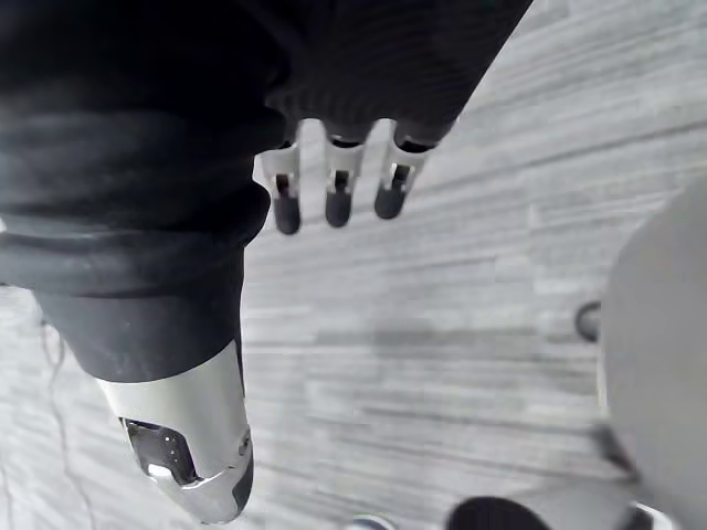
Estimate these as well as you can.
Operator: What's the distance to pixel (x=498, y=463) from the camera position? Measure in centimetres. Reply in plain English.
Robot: The estimated depth of pixel (x=498, y=463) from the camera is 57.3 cm.
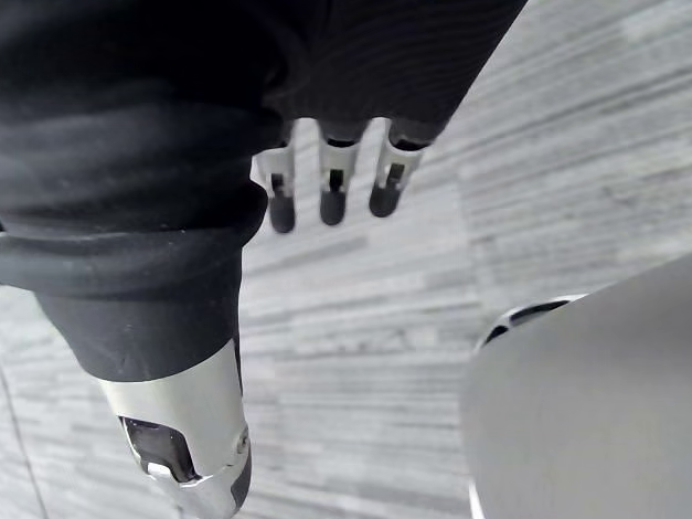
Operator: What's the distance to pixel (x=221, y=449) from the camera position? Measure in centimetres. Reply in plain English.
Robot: The estimated depth of pixel (x=221, y=449) from the camera is 8.0 cm.
